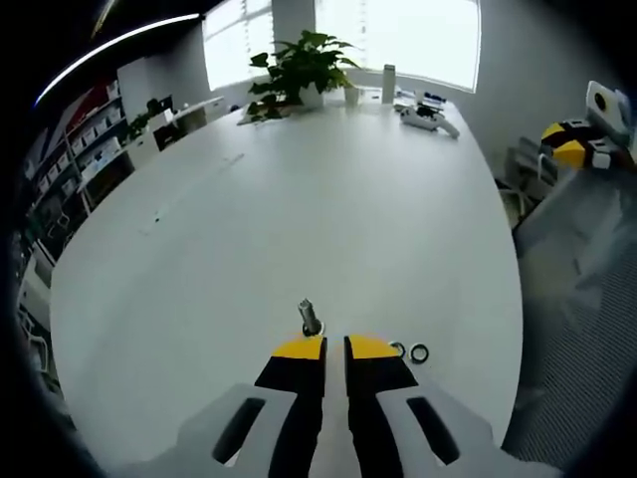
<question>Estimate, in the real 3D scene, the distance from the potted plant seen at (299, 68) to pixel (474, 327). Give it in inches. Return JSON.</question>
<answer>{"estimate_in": 32.8}</answer>
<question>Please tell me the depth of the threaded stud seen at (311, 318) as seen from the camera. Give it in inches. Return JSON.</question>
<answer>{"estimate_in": 5.9}</answer>
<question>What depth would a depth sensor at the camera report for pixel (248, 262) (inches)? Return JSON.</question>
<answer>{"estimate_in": 9.2}</answer>
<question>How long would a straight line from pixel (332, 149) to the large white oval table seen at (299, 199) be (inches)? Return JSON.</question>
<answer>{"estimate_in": 7.5}</answer>
